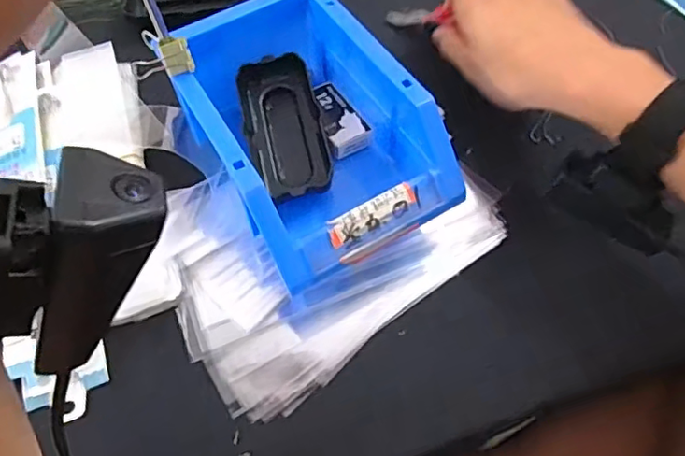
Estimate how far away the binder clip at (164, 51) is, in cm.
34.5
